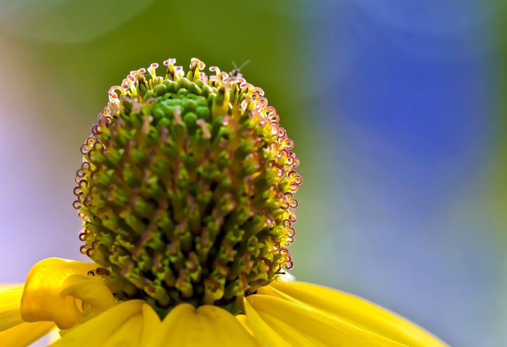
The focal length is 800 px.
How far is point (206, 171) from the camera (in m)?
0.072
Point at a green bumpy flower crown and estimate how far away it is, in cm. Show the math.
Pixel: (187, 188)
Edges: (175, 60), (189, 302)
Size in pixels = sqrt((189 - 175)^2 + (302 - 60)^2) = 242 px
Physical size ≈ 2.2 cm
Distance = focal length * physical size / size in pixels = 800 * 2.2 / 242 = 7.3 cm
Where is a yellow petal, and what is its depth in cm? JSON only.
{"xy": [49, 292], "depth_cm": 7.2}
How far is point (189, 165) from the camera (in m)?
0.072
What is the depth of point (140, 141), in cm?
7.4
